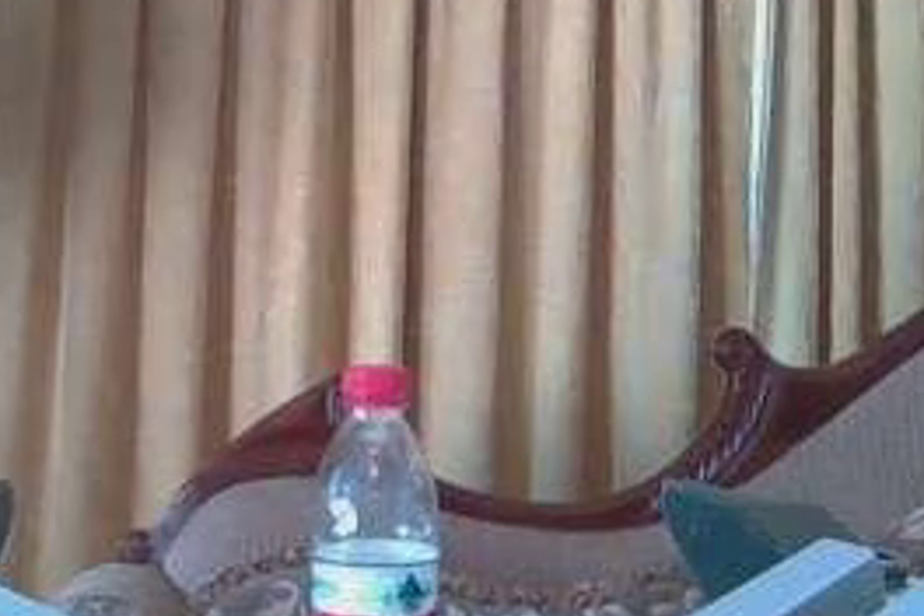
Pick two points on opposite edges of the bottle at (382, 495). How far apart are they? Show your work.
Actual size ≈ 5.5 cm
Opposite edges: (323, 495), (435, 495)
Apparent size = 435 - 323 = 112 px
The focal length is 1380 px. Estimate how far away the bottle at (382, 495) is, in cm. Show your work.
Depth = focal length · actual size / apparent size = 1380 · 5.5 / 112 = 67.8 cm
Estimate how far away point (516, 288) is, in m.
2.600
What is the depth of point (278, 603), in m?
1.762
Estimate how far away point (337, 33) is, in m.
2.669
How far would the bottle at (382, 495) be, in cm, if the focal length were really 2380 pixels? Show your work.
Depth = focal length · actual size / apparent size = 2380 · 5.5 / 112 = 116.9 cm
